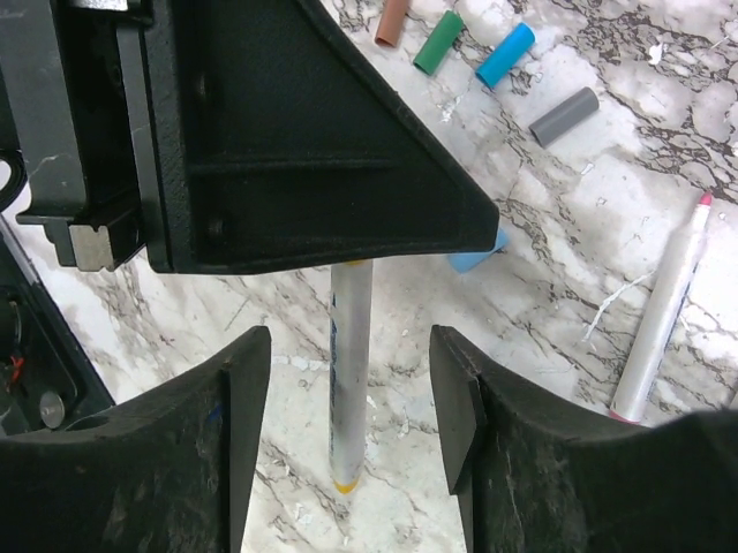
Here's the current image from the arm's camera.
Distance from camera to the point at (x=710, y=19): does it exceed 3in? Yes.
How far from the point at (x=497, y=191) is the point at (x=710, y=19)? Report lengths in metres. 0.114m.
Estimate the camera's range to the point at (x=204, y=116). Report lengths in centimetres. 9.6cm.
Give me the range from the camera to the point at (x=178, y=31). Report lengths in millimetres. 82mm.
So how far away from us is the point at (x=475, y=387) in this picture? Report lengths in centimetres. 9.3cm.
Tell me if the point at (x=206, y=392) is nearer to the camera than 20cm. Yes.
